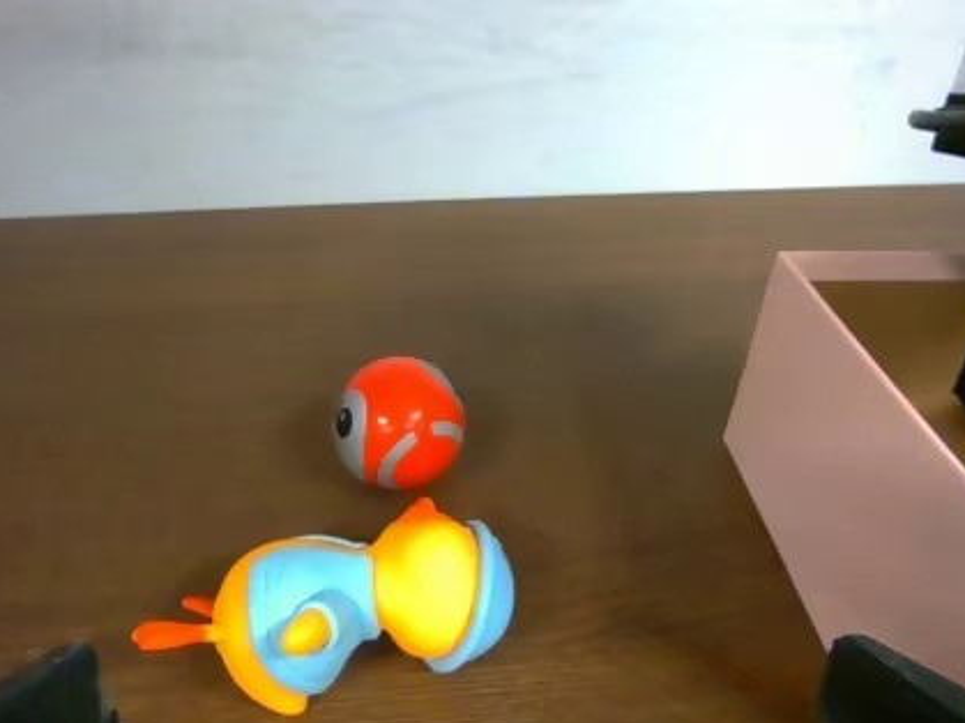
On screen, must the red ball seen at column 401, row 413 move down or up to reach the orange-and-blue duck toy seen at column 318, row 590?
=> down
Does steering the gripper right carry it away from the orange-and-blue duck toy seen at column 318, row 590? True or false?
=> True
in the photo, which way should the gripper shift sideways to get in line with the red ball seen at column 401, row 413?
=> left
